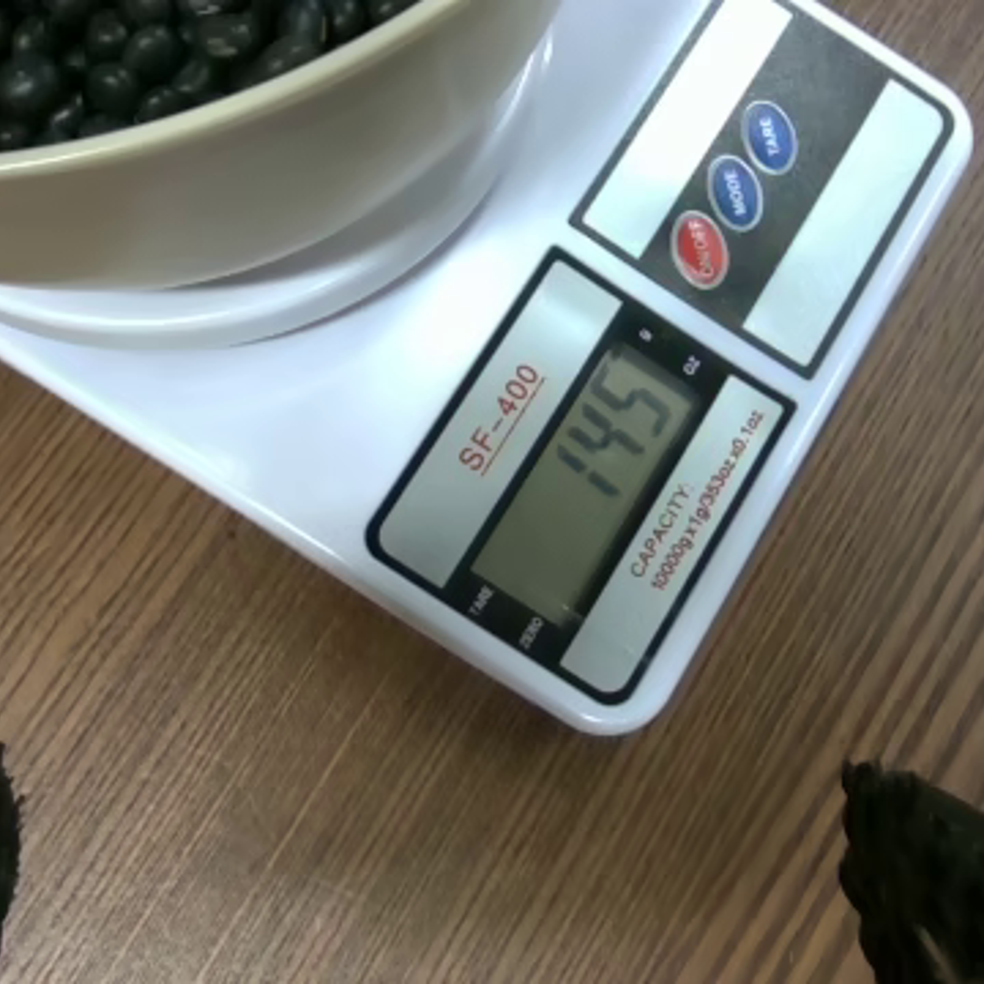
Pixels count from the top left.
### what depth is the scale at
Use a full sentence.
The scale appears at a camera distance of 16.3 cm.

### How far should the jaws open to grab the display? Use a full sentence.
From the image, the width of the display is estimated at 1.9 cm.

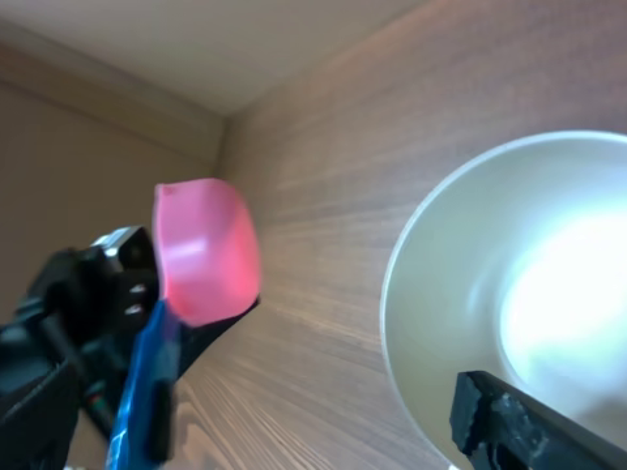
### what depth is the pink scoop at
Use a full sentence.
The pink scoop appears at a camera distance of 18.5 cm.

### How far should the jaws open to grab the pink scoop? Use a full sentence.
From the image, the width of the pink scoop is estimated at 4.6 cm.

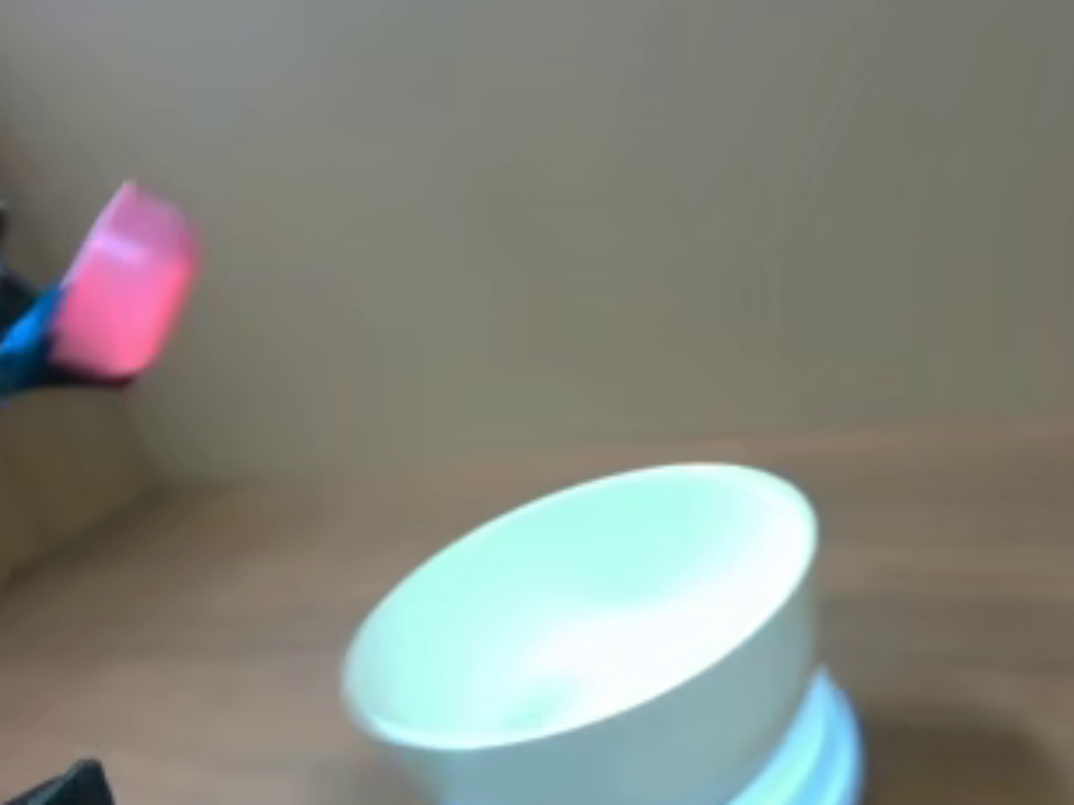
### what depth is the white bowl @ (578, 673) at
Use a full sentence.
The white bowl @ (578, 673) appears at a camera distance of 45.5 cm.

